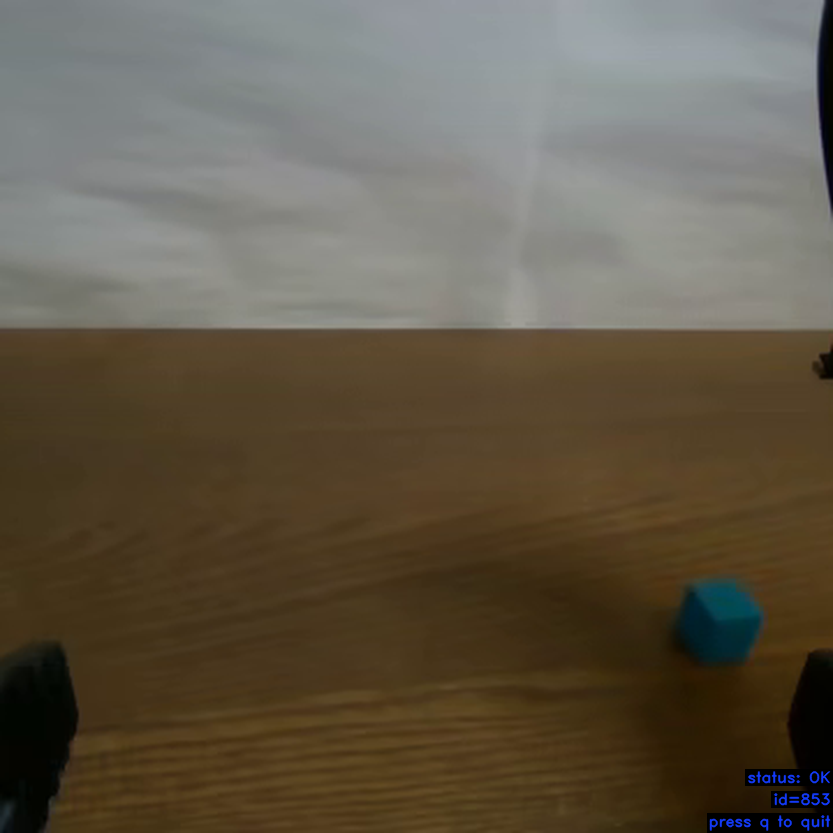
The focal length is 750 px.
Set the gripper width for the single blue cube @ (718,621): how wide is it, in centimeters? 3.9
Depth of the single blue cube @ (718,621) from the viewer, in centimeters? 34.1
